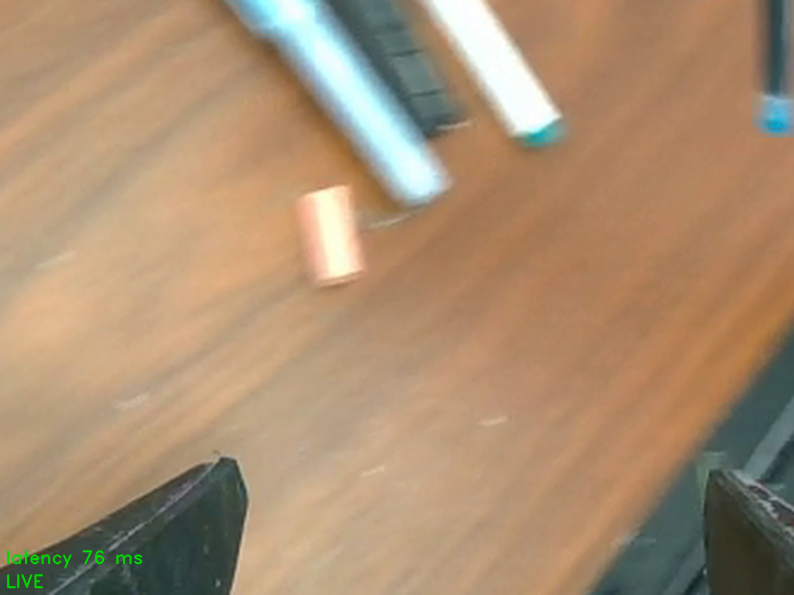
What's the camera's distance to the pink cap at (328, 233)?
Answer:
30.5 cm
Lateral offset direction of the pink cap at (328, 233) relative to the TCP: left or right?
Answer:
left
